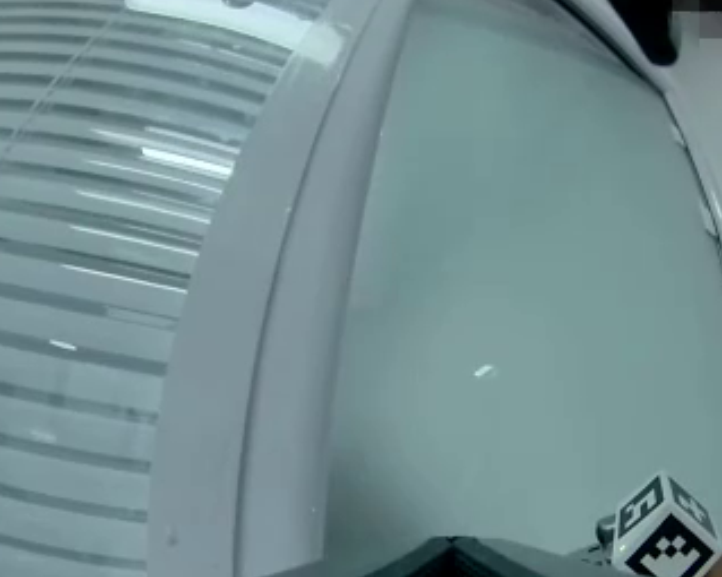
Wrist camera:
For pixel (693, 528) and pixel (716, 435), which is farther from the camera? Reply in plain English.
Pixel (716, 435), it's more distant.
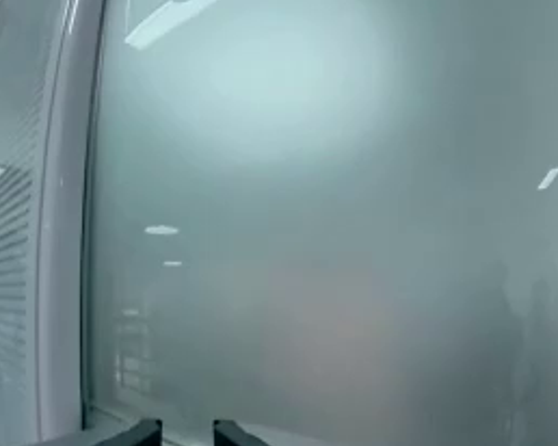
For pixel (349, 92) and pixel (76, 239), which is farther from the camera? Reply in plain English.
Pixel (76, 239), it's more distant.
